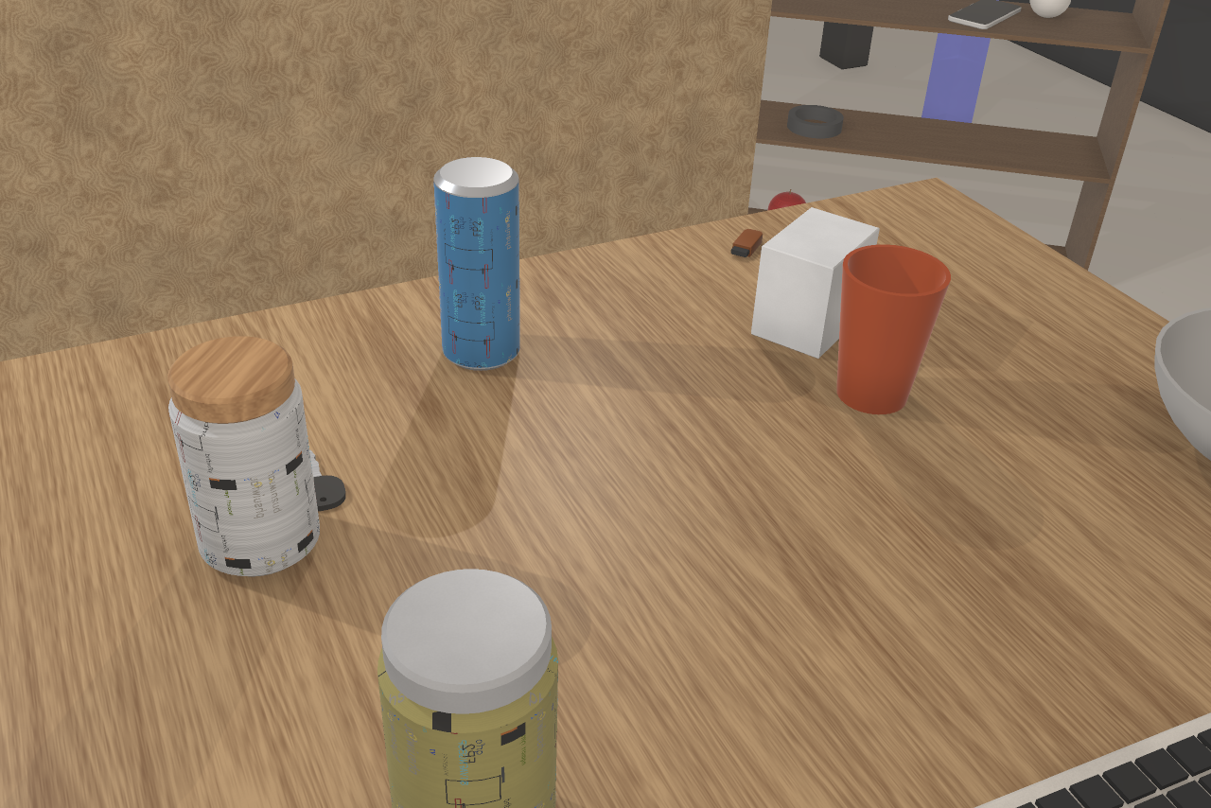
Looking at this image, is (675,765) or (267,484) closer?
(675,765)

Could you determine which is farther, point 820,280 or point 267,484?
point 820,280

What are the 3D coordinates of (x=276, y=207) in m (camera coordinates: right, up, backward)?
(-0.317, 0.189, -1.158)

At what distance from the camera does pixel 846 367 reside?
0.775 meters

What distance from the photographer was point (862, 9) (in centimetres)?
202.2

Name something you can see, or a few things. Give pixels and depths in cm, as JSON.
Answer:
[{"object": "plug", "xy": [746, 243], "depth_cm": 95.2}]

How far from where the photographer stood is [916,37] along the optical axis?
3348 millimetres

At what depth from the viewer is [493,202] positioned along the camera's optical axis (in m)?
0.735

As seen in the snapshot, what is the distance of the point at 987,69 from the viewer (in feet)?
10.344

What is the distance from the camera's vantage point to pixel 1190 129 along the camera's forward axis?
2.862m

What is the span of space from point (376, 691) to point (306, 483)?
0.386 feet

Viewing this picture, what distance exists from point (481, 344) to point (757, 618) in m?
0.275

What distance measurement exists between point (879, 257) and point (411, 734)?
0.472 metres

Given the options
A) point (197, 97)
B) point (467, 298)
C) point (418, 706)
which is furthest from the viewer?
point (197, 97)

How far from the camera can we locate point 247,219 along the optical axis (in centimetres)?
115.2

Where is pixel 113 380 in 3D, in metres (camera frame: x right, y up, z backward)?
(-0.321, 0.015, -0.783)

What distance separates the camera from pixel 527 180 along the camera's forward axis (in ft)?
4.155

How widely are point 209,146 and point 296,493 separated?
0.590m
